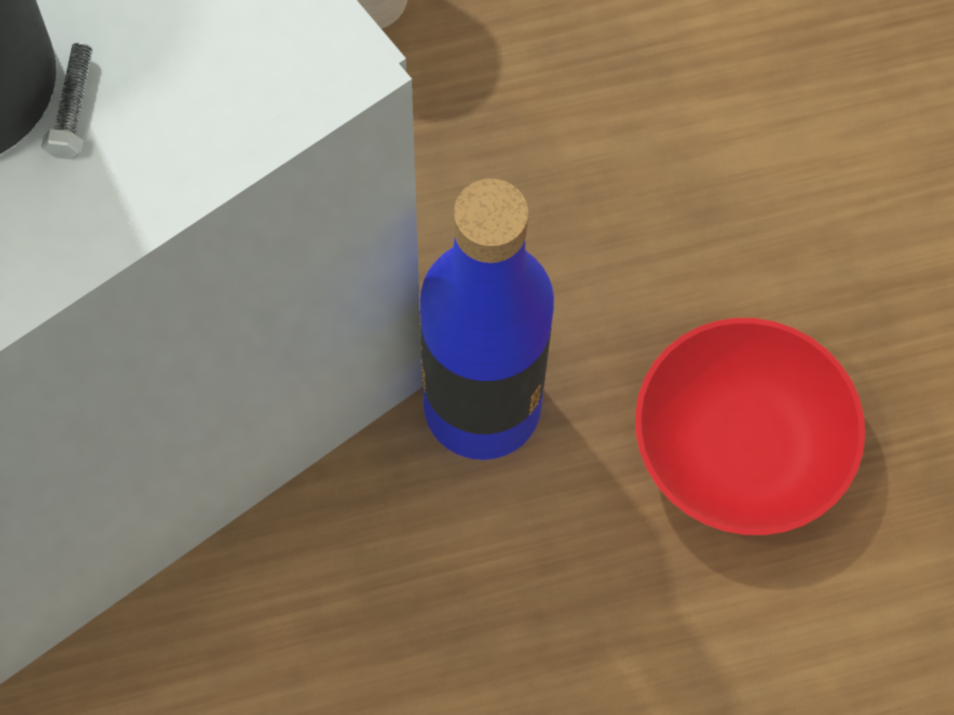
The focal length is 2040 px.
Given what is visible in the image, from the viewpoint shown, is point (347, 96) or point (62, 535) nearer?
point (347, 96)

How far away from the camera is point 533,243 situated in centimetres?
107.4

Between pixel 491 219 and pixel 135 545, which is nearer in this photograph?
pixel 491 219

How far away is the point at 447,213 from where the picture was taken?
42.49 inches

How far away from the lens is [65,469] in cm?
82.4

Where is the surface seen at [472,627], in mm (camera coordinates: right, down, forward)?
(-2, 132, 1000)

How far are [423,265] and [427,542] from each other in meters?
0.150

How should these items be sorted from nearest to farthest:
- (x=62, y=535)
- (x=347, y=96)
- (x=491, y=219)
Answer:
(x=347, y=96)
(x=491, y=219)
(x=62, y=535)

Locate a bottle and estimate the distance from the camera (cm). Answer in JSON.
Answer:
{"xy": [485, 328], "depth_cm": 88.4}

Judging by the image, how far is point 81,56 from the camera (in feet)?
2.402

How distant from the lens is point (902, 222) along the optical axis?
3.546 feet

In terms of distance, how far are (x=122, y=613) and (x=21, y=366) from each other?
30.4cm

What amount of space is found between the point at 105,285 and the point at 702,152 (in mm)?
464

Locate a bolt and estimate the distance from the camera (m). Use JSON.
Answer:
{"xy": [70, 106], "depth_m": 0.725}

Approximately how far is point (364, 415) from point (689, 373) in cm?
16.6

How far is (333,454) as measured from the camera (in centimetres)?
103.1

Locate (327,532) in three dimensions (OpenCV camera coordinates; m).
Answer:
(-0.074, 0.087, 1.016)

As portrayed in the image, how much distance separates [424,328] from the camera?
3.004ft

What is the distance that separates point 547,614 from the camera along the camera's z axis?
1.003 metres
